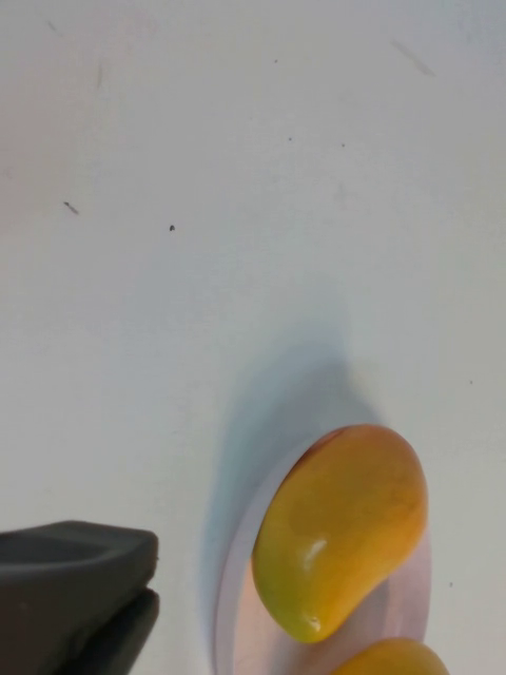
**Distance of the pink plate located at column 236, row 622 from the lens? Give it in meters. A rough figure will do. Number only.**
0.28

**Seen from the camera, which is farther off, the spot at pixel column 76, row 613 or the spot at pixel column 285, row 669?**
spot at pixel column 285, row 669

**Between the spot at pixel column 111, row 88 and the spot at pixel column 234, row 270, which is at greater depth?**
spot at pixel column 234, row 270

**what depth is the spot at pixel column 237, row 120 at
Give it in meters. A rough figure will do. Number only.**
0.32

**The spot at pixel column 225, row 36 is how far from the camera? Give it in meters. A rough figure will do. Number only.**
0.31

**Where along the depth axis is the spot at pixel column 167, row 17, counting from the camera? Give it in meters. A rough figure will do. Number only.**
0.28

